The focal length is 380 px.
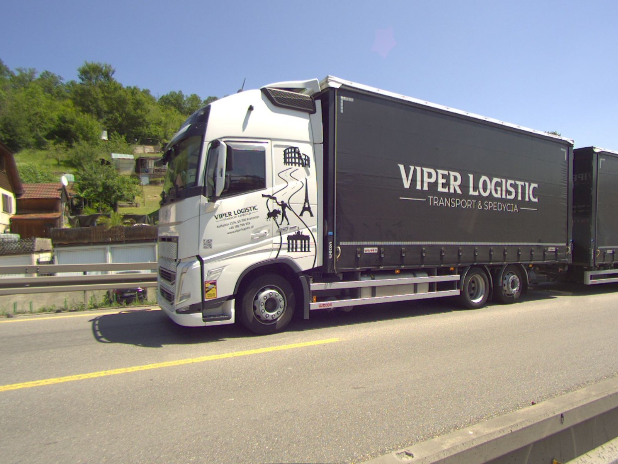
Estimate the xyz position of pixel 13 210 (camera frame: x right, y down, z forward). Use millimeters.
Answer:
(-24067, -1696, 30689)

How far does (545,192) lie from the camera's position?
9650 mm

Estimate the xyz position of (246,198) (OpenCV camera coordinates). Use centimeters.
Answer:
(-97, -50, 586)

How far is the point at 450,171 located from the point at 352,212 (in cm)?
263

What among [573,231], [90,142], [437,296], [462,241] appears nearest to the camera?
[462,241]

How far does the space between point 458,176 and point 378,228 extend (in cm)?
253

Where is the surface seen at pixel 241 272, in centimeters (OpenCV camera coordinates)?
(-103, 60, 579)

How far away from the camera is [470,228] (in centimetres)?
827

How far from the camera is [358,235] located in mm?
6720

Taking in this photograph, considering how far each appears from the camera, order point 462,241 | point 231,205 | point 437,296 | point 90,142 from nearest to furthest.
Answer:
point 231,205
point 462,241
point 437,296
point 90,142

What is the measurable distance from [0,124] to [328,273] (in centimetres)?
7037

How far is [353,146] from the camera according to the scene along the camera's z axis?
6725 mm

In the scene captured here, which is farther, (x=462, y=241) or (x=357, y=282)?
(x=462, y=241)

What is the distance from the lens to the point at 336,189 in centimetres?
648

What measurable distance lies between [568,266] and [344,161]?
25.7 feet

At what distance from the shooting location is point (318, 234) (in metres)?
6.28

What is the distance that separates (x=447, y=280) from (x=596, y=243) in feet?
20.5

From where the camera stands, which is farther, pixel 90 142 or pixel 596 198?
pixel 90 142

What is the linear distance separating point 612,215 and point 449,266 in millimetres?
6200

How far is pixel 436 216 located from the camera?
749 cm

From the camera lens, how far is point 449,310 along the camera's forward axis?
7843mm

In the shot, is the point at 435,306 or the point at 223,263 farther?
the point at 435,306

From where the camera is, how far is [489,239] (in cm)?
857
